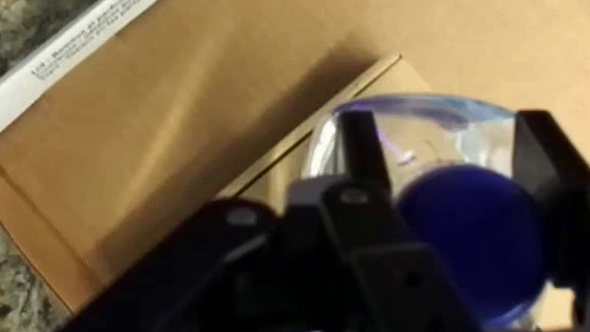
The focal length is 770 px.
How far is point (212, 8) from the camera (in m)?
0.374
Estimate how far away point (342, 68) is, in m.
0.373
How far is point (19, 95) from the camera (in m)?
0.341
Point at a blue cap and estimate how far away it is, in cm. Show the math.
Position in the image: (468, 210)
Edge pixels: (438, 168), (534, 301)
Apparent size = √((534 − 438)² + (301 − 168)²) = 164 px
Real size ≈ 3.0 cm
Depth = focal length × real size / apparent size = 770 × 3.0 / 164 = 14.1 cm
